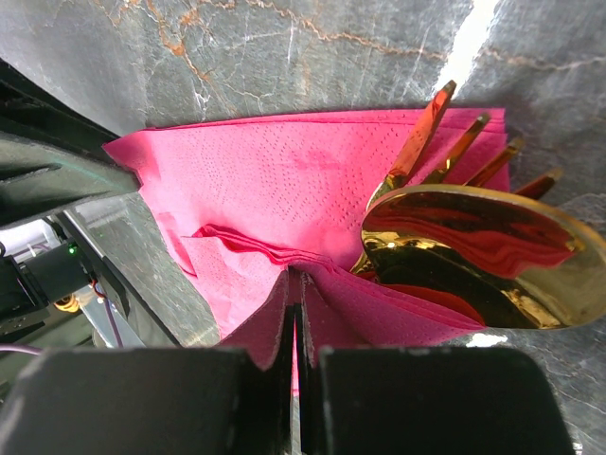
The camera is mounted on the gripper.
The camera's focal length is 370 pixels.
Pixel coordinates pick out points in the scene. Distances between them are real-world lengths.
**Question:** How far is the spot at (353, 245) away from the spot at (411, 261)?
**Answer:** 27 mm

**Question:** Give an estimate of the distance between the spot at (305, 266) and the spot at (129, 120).
**Answer:** 139 mm

**Question:** What is the depth value of the spot at (390, 123)?
**Answer:** 91 mm

**Question:** Compared to the spot at (458, 18), how much farther from the lens is the spot at (411, 261)?
**Answer:** 22 mm

**Question:** Range to the spot at (129, 120)?
**Answer:** 204 mm

**Question:** How far away from the viewer does the spot at (353, 245) sit?
**Answer:** 118 mm

